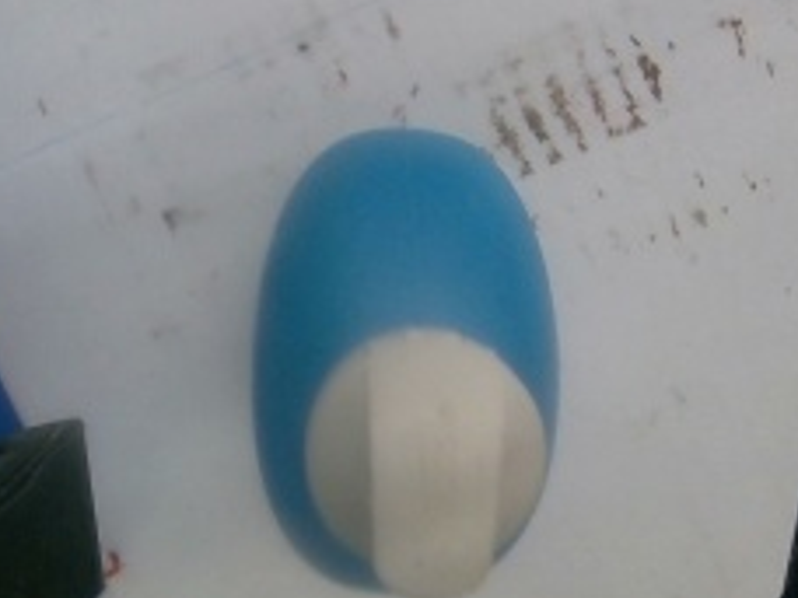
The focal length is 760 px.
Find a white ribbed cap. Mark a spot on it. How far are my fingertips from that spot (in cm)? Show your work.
Where the fingertips would meet: at (429, 449), depth ≈ 11.4 cm
White ribbed cap: at (421, 456), depth ≈ 9.5 cm
Ahead = object depth - fingertip depth = 9.5 - 11.4 = -1.9 cm
Right of the fingertips ≈ -0.2 cm
Down from the fingertips ≈ 0.0 cm
Total distance = √(ahead² + right² + down²) = √((-1.9)² + (-0.2)² + 0.0²) = 1.9 cm
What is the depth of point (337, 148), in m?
0.265
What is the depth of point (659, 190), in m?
0.281
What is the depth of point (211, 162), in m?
0.272
